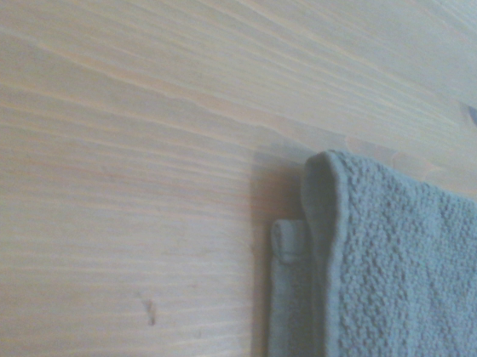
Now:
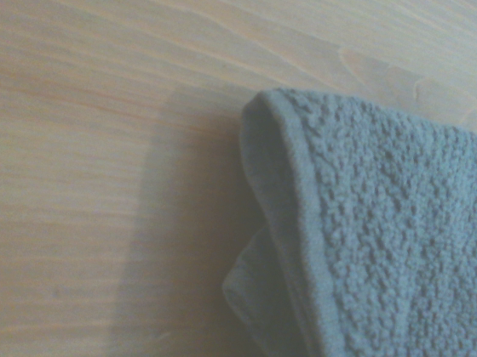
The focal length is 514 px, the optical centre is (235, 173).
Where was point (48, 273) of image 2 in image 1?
[195, 320]
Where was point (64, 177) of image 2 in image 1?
[199, 252]
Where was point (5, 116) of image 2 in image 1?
[166, 214]
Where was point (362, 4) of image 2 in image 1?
[357, 102]
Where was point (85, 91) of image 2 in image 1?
[207, 191]
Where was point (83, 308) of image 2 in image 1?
[214, 342]
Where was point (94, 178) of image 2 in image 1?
[215, 251]
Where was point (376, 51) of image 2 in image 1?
[368, 136]
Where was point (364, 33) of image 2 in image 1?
[359, 124]
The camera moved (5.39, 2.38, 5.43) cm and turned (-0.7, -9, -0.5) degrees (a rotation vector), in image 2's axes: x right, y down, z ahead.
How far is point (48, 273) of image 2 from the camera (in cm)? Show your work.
Match in image 1: (195, 320)
Lens distortion: small
With the camera's turn undone = (195, 320) rotated by (0.7, 9, 0.5) degrees = (275, 313)
Parallax in x = 275 − 48 = 227 px
Pixels from centre = 275 − 235 = 40 px
Depth = (focal length × move right − pixels from centre × move ahead) / parallax = (514 × 5.39 − 40 × 5.43) / 227 = (2770.46 − 217.2) / 227 = 2553.26 / 227 = 11.2 cm
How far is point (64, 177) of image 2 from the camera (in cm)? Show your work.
Match in image 1: (199, 252)
Lens distortion: small
With the camera's turn undone = (199, 252) rotated by (0.7, 9, 0.5) degrees = (279, 246)
Parallax in x = 279 − 64 = 215 px
Pixels from centre = 279 − 235 = 44 px
Depth = (focal length × move right − pixels from centre × move ahead) / parallax = (514 × 5.39 − 44 × 5.43) / 215 = (2770.46 − 238.92) / 215 = 2531.54 / 215 = 11.8 cm
